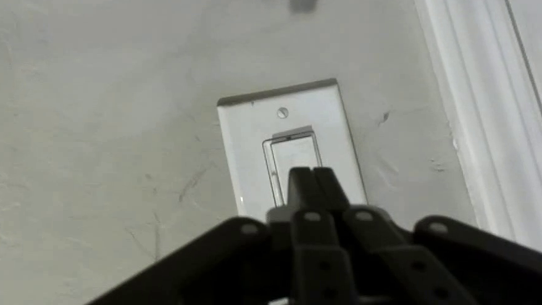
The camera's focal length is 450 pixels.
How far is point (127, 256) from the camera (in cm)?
26.9
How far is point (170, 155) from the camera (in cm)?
28.2
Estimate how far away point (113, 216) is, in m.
0.27
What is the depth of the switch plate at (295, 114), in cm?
28.8
